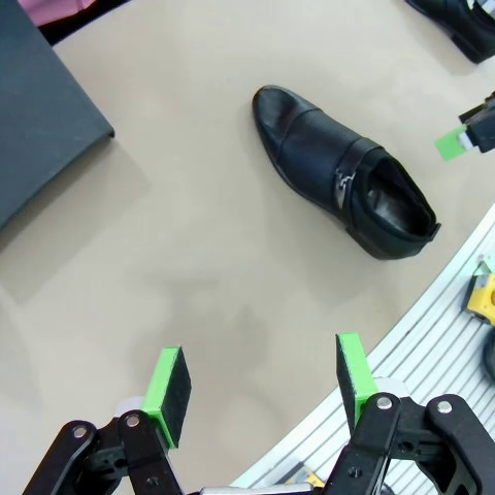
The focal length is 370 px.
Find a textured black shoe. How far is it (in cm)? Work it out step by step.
Location: (339, 169)
Edge pixels: (313, 202), (367, 138)
Apparent span = sqrt((367 - 313)^2 + (202 - 138)^2) = 84 px
True span ≈ 9.8 cm
Distance = focal length * true span / apparent span = 370 * 9.8 / 84 = 43.2 cm
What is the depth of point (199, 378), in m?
0.407
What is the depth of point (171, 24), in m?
0.453
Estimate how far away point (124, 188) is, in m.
0.415
